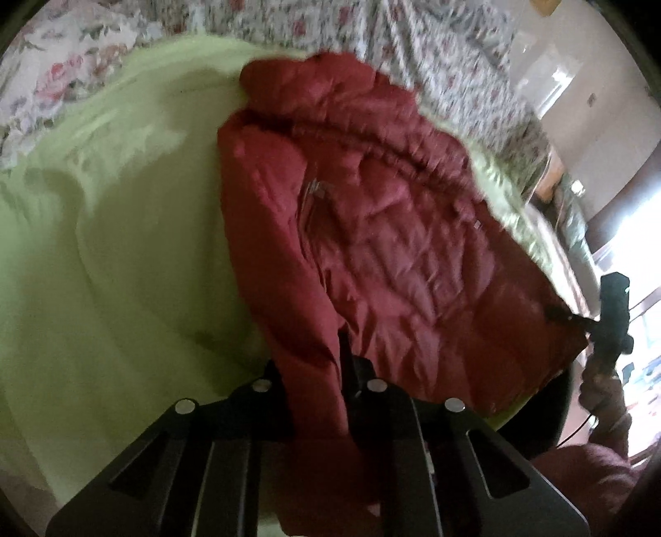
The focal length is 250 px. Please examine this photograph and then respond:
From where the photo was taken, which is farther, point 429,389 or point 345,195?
point 345,195

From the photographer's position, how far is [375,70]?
1.310ft

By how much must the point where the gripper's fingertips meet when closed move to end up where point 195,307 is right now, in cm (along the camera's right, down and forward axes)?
(-8.6, -0.8, 3.1)

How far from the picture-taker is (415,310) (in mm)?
222

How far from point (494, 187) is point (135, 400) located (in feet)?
2.842

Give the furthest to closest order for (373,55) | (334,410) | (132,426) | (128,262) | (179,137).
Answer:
1. (373,55)
2. (179,137)
3. (128,262)
4. (132,426)
5. (334,410)

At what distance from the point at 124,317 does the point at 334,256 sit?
169mm

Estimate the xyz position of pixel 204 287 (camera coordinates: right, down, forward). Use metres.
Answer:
(-0.083, 0.013, 0.171)

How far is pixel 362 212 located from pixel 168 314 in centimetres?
19.0

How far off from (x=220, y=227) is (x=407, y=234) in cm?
18.7

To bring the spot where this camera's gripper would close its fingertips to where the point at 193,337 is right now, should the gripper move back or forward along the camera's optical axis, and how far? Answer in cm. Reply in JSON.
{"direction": "forward", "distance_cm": 2.2}

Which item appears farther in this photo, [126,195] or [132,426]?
[126,195]

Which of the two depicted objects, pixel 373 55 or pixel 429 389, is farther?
pixel 373 55

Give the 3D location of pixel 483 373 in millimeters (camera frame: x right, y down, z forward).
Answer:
(168, 106, 205)

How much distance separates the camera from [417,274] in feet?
0.786

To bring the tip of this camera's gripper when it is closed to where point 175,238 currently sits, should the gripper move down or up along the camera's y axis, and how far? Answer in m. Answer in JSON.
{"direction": "up", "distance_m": 0.059}

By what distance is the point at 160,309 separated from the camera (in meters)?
0.150

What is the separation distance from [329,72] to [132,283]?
1.145ft

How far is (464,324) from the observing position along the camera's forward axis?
9.52 inches

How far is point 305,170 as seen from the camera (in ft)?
0.798

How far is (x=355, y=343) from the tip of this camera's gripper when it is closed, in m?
0.053

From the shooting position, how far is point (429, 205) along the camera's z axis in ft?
1.044

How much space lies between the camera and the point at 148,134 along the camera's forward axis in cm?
20.9

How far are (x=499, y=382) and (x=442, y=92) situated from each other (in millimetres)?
746

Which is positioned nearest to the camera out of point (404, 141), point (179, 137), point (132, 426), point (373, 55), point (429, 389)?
point (132, 426)

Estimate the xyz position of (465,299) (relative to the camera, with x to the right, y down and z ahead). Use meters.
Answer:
(0.172, 0.035, 0.262)

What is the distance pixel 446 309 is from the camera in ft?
0.799
